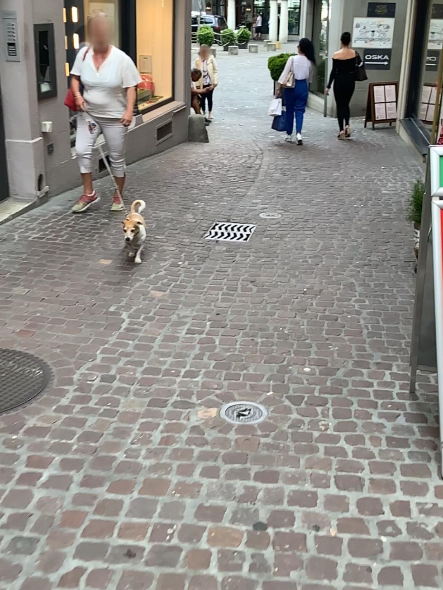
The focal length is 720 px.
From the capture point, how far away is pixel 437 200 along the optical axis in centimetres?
262

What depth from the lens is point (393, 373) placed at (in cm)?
347

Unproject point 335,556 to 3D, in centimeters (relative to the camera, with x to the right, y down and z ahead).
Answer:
(35, 79, 224)

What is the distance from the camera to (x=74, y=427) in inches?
118

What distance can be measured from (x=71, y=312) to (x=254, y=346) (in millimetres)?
1107

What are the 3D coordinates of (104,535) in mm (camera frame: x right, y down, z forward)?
(-368, 761, 2351)

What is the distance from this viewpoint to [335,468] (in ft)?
8.86

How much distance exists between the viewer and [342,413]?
310 centimetres

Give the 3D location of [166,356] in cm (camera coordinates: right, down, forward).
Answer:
(-28, 31, 367)

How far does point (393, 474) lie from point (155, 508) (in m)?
0.86

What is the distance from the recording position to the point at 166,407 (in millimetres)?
3169

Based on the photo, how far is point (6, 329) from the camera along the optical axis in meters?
3.91

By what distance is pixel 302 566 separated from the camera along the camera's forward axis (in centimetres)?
220

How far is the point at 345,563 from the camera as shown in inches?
86.8
